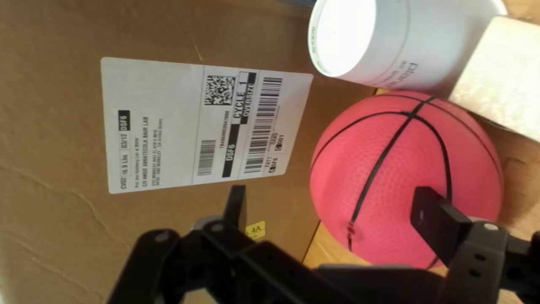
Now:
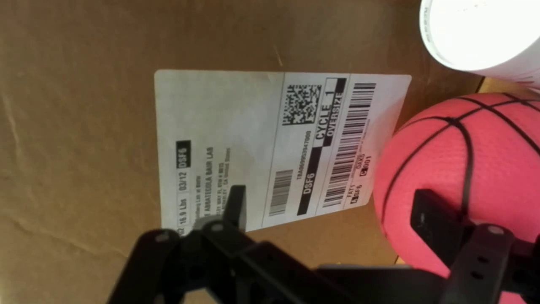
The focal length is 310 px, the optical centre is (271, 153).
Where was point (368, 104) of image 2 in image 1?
[277, 94]
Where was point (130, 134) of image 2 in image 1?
[82, 102]
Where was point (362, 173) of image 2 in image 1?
[277, 148]
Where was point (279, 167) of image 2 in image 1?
[204, 137]
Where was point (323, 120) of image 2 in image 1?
[239, 103]
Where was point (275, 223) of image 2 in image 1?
[203, 182]
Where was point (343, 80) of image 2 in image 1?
[254, 74]
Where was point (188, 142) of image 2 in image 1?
[127, 111]
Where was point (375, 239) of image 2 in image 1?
[295, 205]
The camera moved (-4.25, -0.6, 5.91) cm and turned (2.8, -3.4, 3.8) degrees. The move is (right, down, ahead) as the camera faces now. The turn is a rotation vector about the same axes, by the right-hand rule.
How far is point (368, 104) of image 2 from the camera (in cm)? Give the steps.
Same point in image 1: (277, 94)
Lens distortion: small
Without the rotation = (277, 94) rotated by (-2.8, 3.4, -3.8) degrees = (292, 109)
Disparity in x = 292 − 368 = -76 px
Pixels from centre = 292 − 271 = 21 px
Depth = (focal length × move right − pixels from centre × move ahead) / disparity = (310 × (-4.25) − 21 × 5.91) / (-76) = (-1317.5 − 124.11) / (-76) = -1441.61 / (-76) = 19.0 cm
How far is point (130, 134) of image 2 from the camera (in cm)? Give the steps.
Same point in image 1: (82, 102)
Lens distortion: small
Without the rotation = (82, 102) rotated by (-2.8, 3.4, -3.8) degrees = (105, 130)
Disparity in x = 105 − 130 = -25 px
Pixels from centre = 105 − 271 = -166 px
Depth = (focal length × move right − pixels from centre × move ahead) / disparity = (310 × (-4.25) − (-166) × 5.91) / (-25) = (-1317.5 − (-981.06)) / (-25) = -336.44 / (-25) = 13.5 cm
